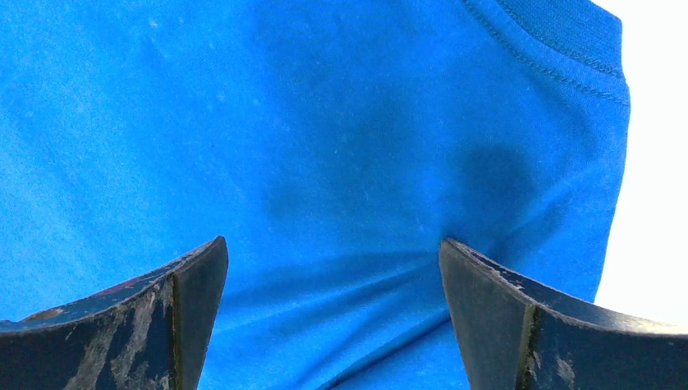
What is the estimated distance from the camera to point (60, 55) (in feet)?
0.566

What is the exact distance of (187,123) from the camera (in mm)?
168

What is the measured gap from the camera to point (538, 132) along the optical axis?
0.424ft

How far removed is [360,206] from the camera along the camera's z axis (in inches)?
6.21

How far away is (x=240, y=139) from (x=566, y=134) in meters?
0.133

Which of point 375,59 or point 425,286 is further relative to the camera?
point 425,286

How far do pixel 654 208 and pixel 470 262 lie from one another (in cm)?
7.5

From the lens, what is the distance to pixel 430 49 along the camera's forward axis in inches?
5.14

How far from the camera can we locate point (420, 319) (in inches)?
6.46

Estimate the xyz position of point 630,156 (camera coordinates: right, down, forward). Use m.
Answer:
(0.104, -0.014, 0.127)

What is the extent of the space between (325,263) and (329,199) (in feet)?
0.104

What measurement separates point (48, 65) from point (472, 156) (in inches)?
8.17

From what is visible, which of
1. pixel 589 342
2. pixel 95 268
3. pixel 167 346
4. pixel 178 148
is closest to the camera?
pixel 589 342

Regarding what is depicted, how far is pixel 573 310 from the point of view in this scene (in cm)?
7.6

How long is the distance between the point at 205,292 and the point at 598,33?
15.9 cm

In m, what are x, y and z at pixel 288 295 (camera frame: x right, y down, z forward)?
(-0.028, 0.051, 0.179)

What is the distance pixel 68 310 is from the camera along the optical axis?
0.076 meters

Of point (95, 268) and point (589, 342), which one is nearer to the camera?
point (589, 342)

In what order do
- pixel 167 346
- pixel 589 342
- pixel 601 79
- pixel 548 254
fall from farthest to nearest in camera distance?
1. pixel 548 254
2. pixel 601 79
3. pixel 167 346
4. pixel 589 342

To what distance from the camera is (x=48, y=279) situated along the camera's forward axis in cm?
21.4

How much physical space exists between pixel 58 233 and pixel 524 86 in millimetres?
251

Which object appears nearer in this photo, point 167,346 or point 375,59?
point 167,346

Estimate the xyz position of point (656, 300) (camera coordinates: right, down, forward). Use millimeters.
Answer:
(121, 41, 136)
